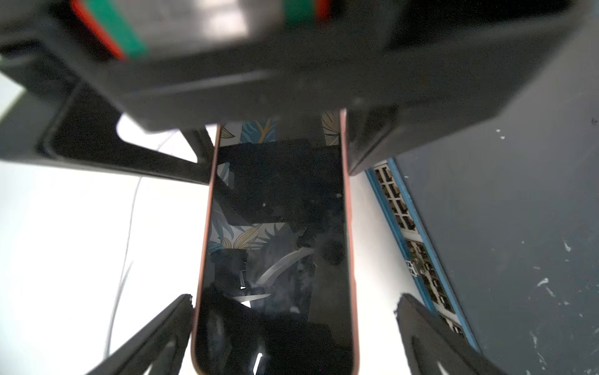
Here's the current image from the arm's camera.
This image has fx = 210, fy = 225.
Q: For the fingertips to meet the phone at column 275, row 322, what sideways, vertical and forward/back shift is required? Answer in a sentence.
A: You'd move 9 mm to the left, 1 mm down and 7 mm back.
